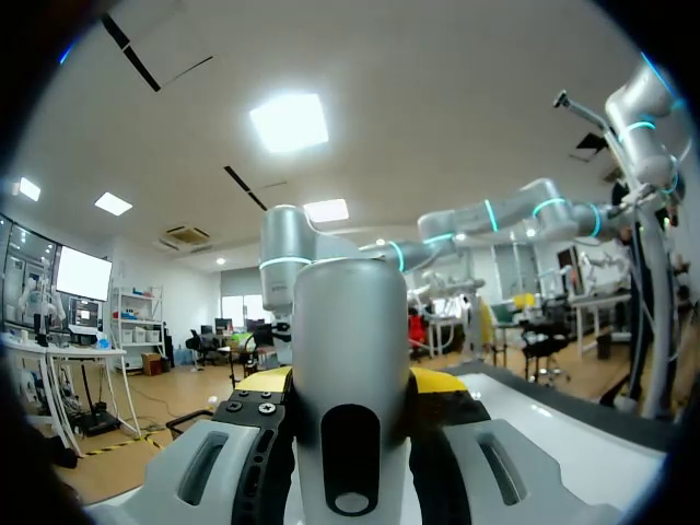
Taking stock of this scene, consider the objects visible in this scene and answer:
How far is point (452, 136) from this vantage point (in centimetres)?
198.8

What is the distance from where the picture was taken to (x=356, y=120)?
5.893 ft

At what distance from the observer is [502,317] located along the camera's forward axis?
2.102 m

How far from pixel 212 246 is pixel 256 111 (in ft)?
11.695

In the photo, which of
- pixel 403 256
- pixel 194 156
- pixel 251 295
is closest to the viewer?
pixel 403 256

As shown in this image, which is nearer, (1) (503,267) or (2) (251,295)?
(1) (503,267)

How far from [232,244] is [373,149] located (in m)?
3.394

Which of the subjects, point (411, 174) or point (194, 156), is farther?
point (411, 174)

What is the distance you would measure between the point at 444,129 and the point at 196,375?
16.981ft

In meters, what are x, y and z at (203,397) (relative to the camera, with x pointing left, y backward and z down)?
(1.957, -2.187, 1.646)

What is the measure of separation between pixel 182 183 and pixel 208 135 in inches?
35.62

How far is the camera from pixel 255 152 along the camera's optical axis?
1.979 meters

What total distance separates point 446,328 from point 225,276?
17.566ft

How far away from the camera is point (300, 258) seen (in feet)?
1.282

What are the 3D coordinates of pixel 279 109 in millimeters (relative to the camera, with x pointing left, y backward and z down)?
(607, -1454, -1284)

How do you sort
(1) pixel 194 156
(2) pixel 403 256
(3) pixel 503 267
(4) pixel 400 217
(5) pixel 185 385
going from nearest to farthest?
(2) pixel 403 256, (1) pixel 194 156, (5) pixel 185 385, (4) pixel 400 217, (3) pixel 503 267

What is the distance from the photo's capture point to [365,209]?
3.548 meters

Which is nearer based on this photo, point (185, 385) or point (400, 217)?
point (185, 385)

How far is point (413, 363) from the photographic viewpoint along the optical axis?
383.0 centimetres

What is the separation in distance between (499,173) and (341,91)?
2.415 meters

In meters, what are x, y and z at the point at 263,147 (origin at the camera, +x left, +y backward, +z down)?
(0.915, -1.934, -1.224)

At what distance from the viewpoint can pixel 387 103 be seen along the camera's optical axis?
160.8 cm

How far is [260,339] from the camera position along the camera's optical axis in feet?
1.164
